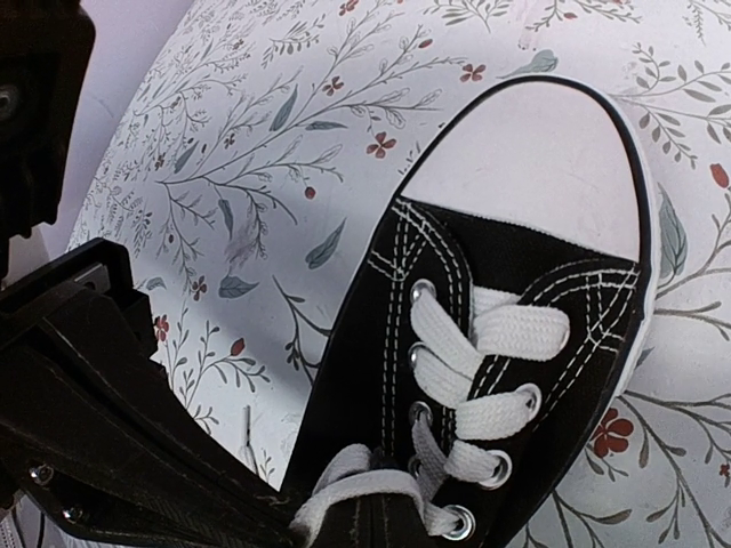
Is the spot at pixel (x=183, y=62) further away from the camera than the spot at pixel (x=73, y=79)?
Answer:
Yes.
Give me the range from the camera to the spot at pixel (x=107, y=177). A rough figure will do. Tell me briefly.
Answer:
Around 15 in.
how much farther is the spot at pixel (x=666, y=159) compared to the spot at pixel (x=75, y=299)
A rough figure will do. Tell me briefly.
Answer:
Roughly 1 in.
